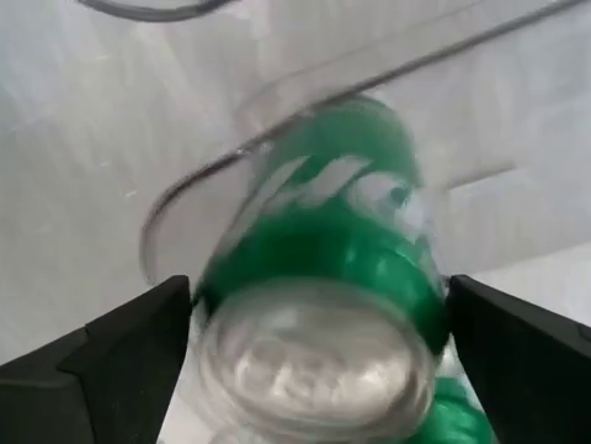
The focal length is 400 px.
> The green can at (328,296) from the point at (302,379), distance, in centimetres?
approx 2.2 cm
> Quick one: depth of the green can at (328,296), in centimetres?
Depth: 9.6 cm.
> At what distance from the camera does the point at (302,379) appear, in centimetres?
It's roughly 9.9 cm from the lens.
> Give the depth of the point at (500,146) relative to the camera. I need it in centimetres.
About 20.4 cm.
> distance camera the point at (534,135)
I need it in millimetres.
201 mm from the camera.
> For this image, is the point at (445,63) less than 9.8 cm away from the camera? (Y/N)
N.
